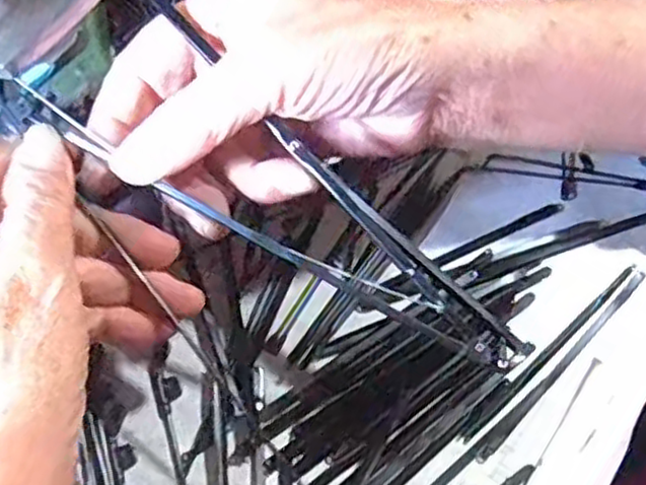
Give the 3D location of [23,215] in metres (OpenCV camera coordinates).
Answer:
(-0.082, -0.007, 0.208)

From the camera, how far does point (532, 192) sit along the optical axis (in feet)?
0.997

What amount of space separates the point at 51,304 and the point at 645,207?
23.4 cm

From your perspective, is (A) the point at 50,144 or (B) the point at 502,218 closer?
(A) the point at 50,144

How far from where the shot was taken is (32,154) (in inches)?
8.96

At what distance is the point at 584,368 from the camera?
10.72 inches

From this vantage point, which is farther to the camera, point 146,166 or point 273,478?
point 273,478

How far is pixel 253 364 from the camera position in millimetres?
274

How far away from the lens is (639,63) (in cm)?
24.1

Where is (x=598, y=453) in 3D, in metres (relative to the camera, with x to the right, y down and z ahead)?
(0.101, 0.077, 0.258)

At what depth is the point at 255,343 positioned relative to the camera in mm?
277

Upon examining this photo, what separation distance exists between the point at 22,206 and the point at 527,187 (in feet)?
0.637

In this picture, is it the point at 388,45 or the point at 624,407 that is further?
the point at 624,407

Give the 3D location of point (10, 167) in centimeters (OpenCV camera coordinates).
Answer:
(-9.1, -2.2, 22.3)

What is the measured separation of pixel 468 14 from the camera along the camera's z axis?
0.233 metres

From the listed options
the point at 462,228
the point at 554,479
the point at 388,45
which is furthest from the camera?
the point at 462,228

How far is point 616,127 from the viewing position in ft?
0.855

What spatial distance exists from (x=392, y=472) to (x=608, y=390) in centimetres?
8.8

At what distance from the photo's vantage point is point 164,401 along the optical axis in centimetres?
27.1

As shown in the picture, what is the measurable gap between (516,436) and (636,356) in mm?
58

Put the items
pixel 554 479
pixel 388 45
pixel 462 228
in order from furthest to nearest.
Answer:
pixel 462 228 > pixel 554 479 > pixel 388 45

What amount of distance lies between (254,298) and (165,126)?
8.0cm
